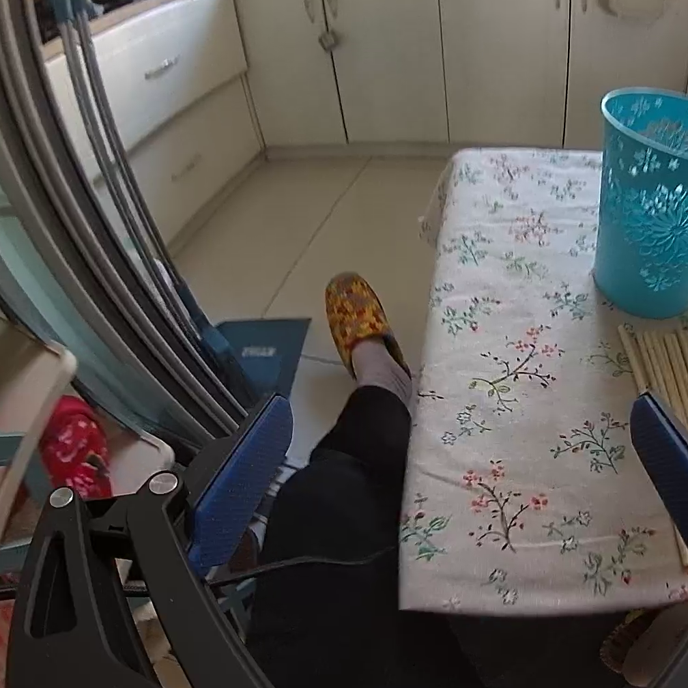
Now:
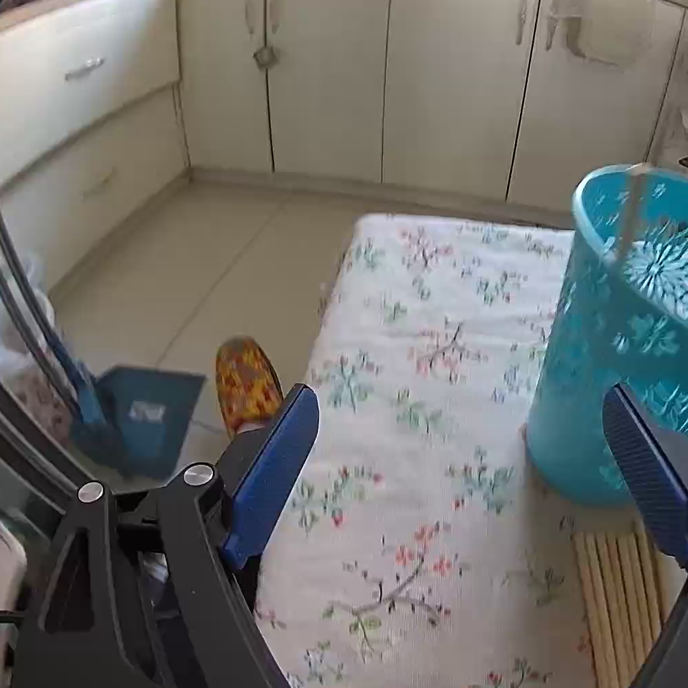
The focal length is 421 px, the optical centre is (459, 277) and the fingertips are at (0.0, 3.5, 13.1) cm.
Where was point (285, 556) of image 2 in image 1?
[441, 352]
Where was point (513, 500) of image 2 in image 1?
[590, 312]
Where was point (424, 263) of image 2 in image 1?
[510, 177]
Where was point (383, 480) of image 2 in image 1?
[502, 302]
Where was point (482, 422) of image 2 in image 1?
[564, 267]
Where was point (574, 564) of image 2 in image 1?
[636, 352]
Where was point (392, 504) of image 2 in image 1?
[510, 316]
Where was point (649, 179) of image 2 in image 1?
[651, 96]
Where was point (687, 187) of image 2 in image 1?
[680, 100]
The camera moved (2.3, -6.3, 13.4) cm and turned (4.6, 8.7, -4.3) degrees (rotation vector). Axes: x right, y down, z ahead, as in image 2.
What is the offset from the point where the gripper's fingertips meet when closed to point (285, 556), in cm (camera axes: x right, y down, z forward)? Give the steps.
Same point in image 1: (441, 352)
Lens distortion: too large to triangulate
Depth ≈ 16.6 cm
Right of the camera ≈ -8.8 cm
Down from the camera ≈ 14.2 cm
From the fingertips = (right, down, depth) - fingertips = (-8.8, 14.2, 16.6) - (0.0, 3.5, 13.1) = (-8.8, 10.7, 3.5) cm
Between the fingers? no
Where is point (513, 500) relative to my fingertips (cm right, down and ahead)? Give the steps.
Same point in image 1: (590, 312)
Lens distortion: too large to triangulate
Depth ≈ 21.3 cm
Right of the camera ≈ 3.1 cm
Down from the camera ≈ 12.6 cm
From the fingertips = (right, down, depth) - fingertips = (3.1, 12.6, 21.3) - (0.0, 3.5, 13.1) = (3.1, 9.1, 8.2) cm
Between the fingers? no
